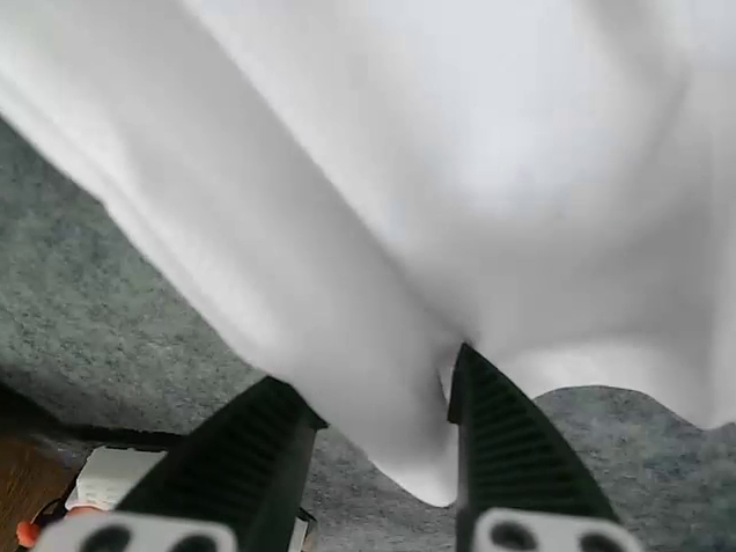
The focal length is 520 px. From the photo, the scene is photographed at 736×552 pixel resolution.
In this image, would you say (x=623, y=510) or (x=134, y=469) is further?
(x=134, y=469)

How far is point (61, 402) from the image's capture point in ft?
0.687

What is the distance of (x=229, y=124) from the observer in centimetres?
11.2

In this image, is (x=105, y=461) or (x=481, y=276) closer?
(x=481, y=276)

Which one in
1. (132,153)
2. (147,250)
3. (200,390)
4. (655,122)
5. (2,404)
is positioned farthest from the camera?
(2,404)

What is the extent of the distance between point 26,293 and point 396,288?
0.119 metres

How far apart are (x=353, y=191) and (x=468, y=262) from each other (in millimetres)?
32

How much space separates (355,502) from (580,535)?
0.540ft

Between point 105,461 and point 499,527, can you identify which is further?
point 105,461

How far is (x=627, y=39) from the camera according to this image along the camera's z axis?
87 millimetres

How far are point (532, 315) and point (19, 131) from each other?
13.0 cm

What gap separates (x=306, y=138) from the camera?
11.1 cm

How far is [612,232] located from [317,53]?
0.071 meters

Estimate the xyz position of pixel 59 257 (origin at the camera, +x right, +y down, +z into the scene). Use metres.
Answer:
(-0.087, -0.005, 0.150)

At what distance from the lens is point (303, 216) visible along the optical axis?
12.3 centimetres

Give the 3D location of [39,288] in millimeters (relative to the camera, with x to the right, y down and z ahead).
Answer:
(-100, 4, 162)

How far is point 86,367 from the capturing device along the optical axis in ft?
0.617

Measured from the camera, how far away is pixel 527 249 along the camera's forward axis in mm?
119

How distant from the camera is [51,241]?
0.480 feet

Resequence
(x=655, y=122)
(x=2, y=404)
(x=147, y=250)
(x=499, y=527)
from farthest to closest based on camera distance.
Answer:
1. (x=2, y=404)
2. (x=147, y=250)
3. (x=655, y=122)
4. (x=499, y=527)

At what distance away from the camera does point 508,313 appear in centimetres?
13.2

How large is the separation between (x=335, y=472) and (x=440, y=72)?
162mm

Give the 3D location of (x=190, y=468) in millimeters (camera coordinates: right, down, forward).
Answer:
(-29, 32, 87)
